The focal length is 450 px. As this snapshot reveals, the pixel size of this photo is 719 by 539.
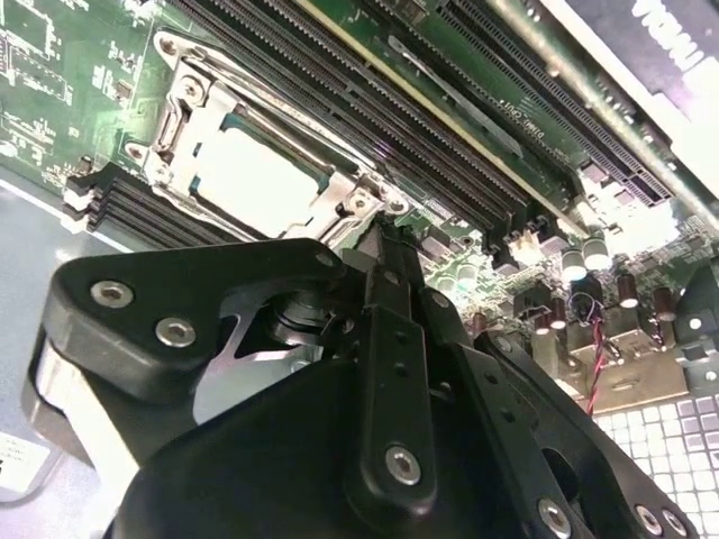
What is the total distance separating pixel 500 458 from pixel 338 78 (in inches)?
4.45

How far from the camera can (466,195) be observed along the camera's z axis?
0.159m

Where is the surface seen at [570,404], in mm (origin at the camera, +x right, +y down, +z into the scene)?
(49, 32, 102)

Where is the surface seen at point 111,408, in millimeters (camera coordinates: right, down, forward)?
(-36, 21, 66)

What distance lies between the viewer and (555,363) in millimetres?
191

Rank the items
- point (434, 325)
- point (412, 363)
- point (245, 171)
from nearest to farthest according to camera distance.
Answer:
point (412, 363) → point (434, 325) → point (245, 171)

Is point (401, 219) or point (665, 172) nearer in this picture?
point (665, 172)

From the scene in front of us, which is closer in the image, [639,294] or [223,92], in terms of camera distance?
[223,92]

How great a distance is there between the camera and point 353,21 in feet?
0.336

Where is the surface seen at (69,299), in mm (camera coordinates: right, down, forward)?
(-43, 5, 66)

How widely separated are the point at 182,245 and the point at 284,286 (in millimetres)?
143

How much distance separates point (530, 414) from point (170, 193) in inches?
6.43

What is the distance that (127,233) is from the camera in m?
0.222

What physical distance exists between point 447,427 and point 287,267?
1.88 inches

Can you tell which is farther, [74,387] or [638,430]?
[638,430]

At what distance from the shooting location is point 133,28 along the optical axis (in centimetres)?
14.1

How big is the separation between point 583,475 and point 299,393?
59 millimetres

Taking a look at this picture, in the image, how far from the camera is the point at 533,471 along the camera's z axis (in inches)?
2.75

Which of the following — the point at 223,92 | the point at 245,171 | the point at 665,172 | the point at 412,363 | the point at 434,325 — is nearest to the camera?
the point at 665,172

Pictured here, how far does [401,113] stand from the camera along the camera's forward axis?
14.0 centimetres

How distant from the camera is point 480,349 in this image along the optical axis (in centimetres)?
11.4

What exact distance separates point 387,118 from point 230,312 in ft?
0.277

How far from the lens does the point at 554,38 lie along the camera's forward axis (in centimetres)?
5.3
